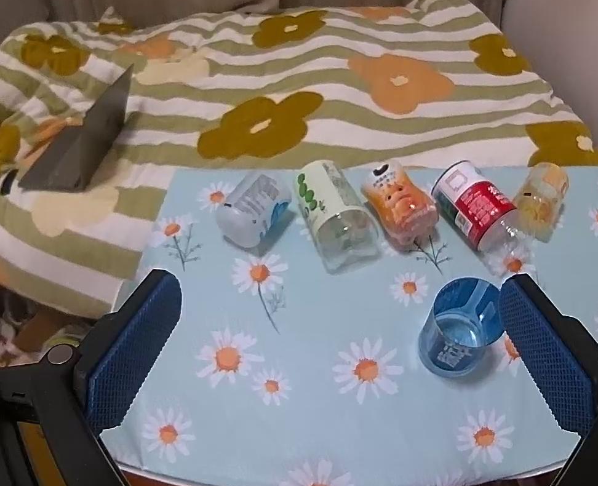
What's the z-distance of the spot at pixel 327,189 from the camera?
40.1 centimeters
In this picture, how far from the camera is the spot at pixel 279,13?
124.8 centimeters
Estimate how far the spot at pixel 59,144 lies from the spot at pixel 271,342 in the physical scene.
89.2 centimeters
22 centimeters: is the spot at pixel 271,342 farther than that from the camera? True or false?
True
